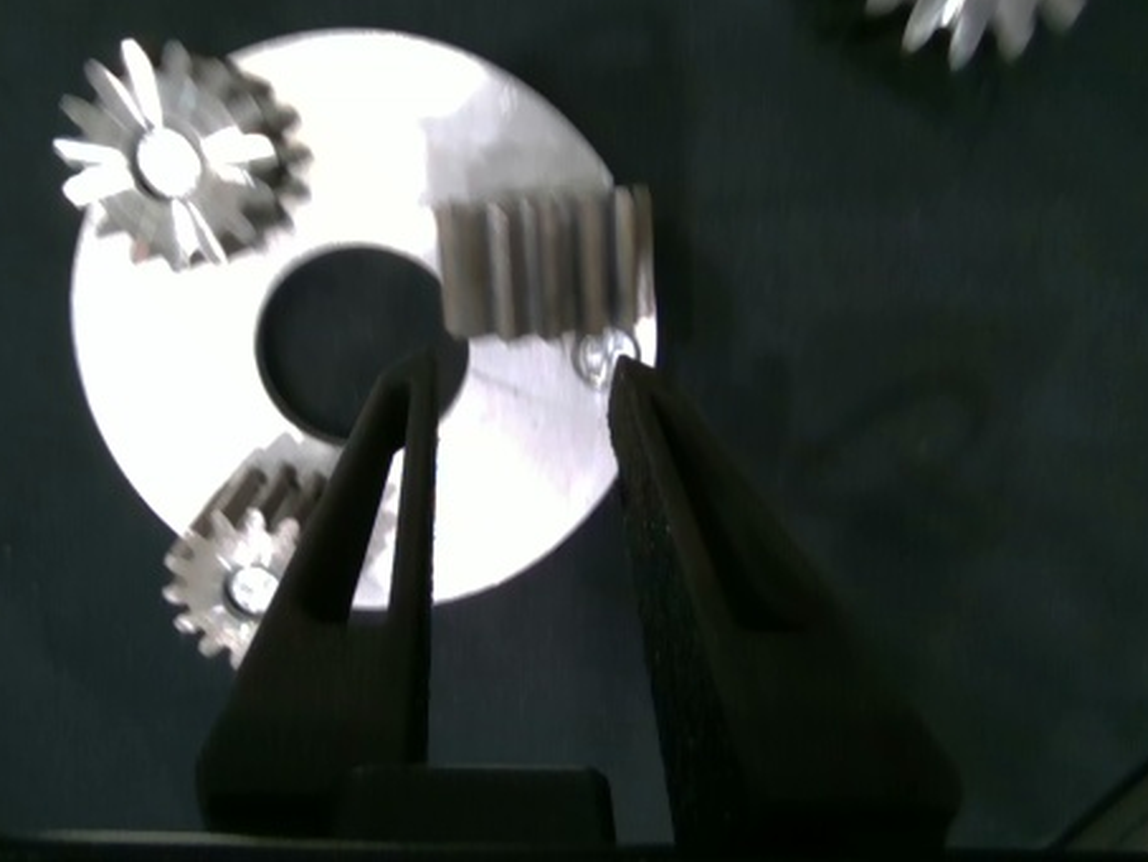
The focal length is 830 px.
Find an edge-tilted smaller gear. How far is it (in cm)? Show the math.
Position in the image: (181, 153)
Edges: (83, 99), (279, 219)
Size in the image = √((279 − 83)² + (219 − 99)²) = 230 px
Actual size ≈ 4.2 cm
Depth = focal length × actual size / size in the image = 830 × 4.2 / 230 = 15.2 cm
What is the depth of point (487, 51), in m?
0.179
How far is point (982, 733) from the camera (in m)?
0.231
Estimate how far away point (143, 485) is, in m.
0.205
